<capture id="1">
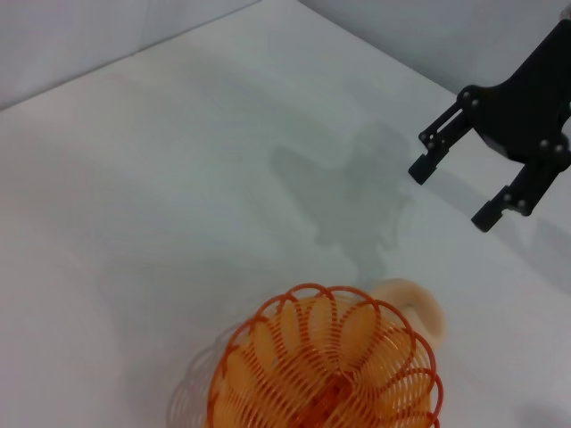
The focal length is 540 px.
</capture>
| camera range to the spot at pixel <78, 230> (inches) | 15.8 |
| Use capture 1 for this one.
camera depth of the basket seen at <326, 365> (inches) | 15.0 |
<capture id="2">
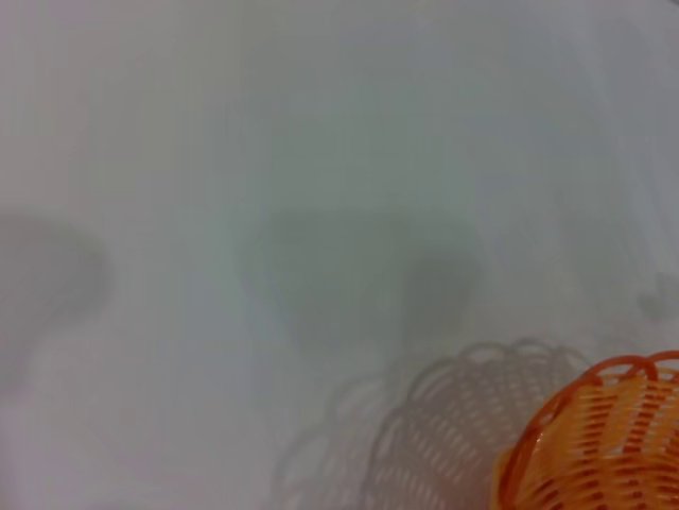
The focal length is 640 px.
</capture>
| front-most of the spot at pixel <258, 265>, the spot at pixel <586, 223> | spot at pixel <258, 265> |
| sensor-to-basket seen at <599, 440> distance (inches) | 10.0 |
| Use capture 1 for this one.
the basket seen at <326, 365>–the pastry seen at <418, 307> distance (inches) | 4.9 |
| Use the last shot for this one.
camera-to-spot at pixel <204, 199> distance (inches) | 8.5 |
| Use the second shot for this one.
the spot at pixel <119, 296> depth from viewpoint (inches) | 7.4 |
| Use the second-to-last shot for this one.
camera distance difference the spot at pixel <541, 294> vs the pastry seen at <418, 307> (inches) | 3.7 |
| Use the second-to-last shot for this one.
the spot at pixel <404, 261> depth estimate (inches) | 20.3 |
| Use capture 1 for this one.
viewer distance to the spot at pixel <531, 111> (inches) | 14.0 |
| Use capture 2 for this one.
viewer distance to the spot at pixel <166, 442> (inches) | 7.2 |
